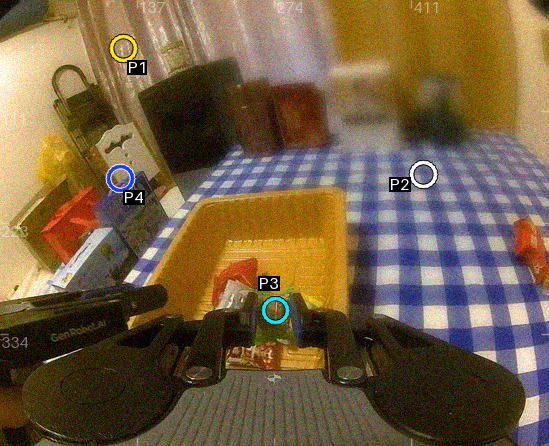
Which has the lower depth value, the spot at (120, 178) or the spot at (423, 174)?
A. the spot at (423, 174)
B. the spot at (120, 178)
A
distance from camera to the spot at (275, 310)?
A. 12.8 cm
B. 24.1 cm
A
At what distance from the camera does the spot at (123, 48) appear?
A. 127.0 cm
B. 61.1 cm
A
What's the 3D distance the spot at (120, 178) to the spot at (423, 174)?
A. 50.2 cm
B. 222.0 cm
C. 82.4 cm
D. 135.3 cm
D
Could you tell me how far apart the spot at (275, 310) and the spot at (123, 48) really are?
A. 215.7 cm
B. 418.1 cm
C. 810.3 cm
A
